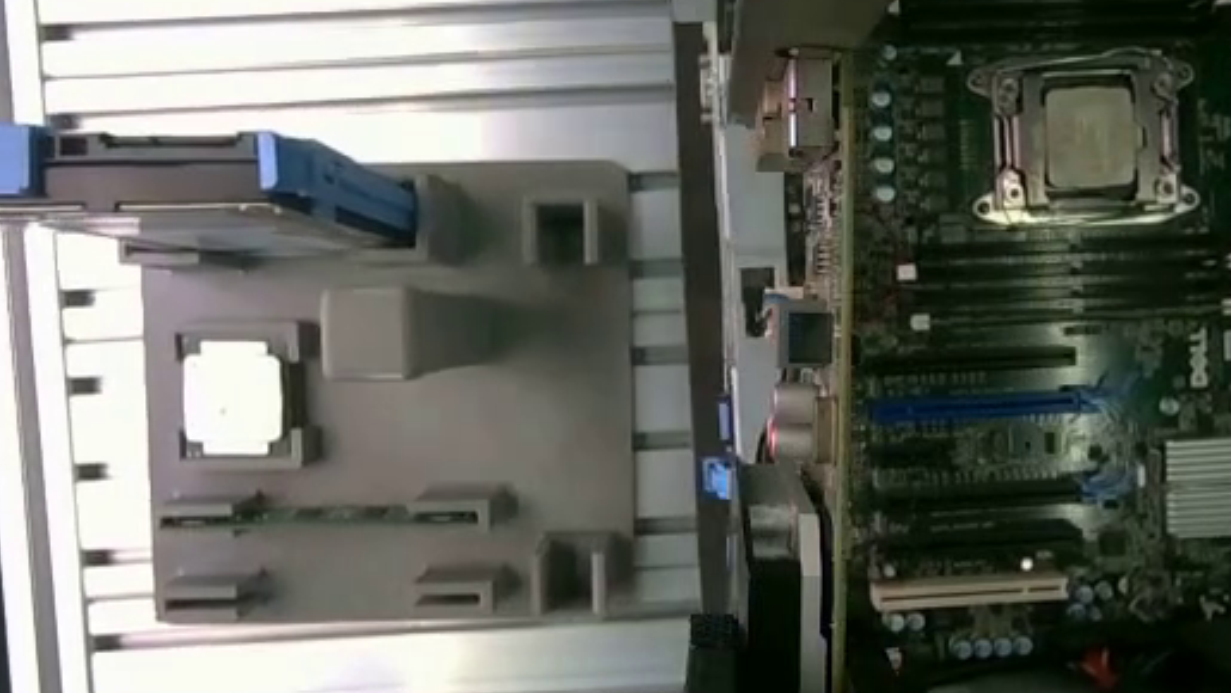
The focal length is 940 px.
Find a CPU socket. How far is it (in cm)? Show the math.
Location: (1088, 156)
Edges: (995, 141), (1176, 134)
Apparent size = sqrt((1176 - 995)^2 + (141 - 134)^2) = 181 px
Physical size: about 8.1 cm
Distance from the camera = focal length * physical size / apparent size = 940 * 8.1 / 181 = 42.1 cm
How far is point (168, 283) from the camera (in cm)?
42.3
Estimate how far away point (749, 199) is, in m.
0.267
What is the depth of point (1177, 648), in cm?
39.6
